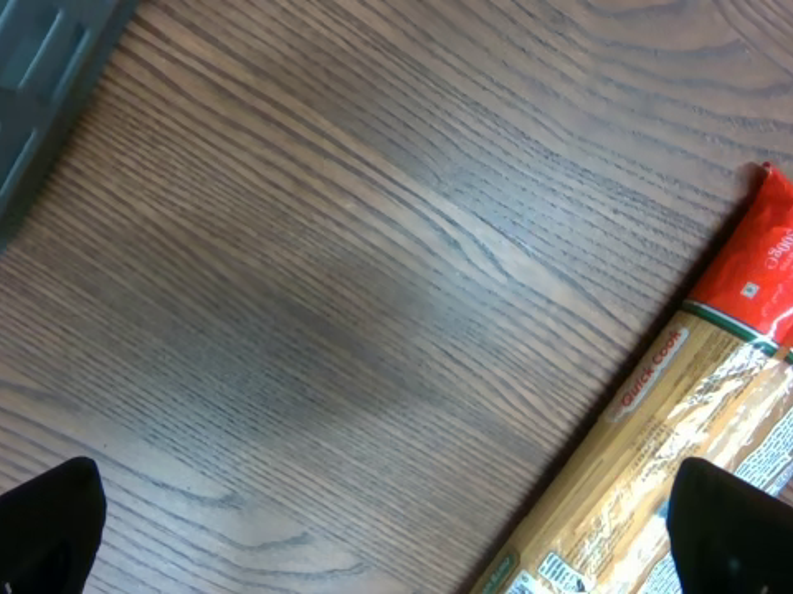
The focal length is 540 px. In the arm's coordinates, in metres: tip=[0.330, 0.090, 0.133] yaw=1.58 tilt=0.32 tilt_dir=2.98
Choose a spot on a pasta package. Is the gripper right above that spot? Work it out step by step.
Pasta package: at (778, 337)
Spot straight below the gripper: (359, 332)
Gap right in the image ≈ 0.171 m
Gap up in the image ≈ 0.003 m
Image right, in the arm's axes = (cos(yaw), sin(yaw)) = (cos(1.58), sin(1.58)) = (-0.009, 1.000)
Image up, in the arm's axes = (-sin(yaw), cos(yaw)) = (-1.000, -0.009)
Move = gap right × image right + gap up × image up = 0.171 × (-0.009, 1.000) + 0.003 × (-1.000, -0.009) = (-0.005, 0.171) m
Goal = tip + move = (0.330, 0.090) + (-0.005, 0.171) = (0.325, 0.261) m
Length of the move = √((-0.005)² + 0.171²) = 0.171 m
Lined up (within 0.02 m)? 0.171 ≥ 0.02, so no
